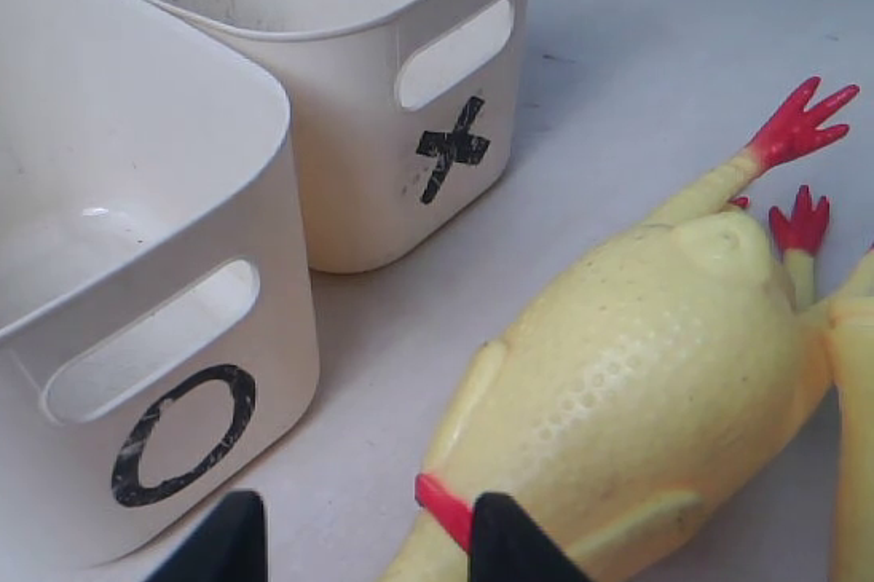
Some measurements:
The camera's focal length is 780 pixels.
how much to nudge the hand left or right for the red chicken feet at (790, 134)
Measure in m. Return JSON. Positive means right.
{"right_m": 0.160}

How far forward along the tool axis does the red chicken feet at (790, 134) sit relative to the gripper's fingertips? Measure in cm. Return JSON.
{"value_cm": 20.5}

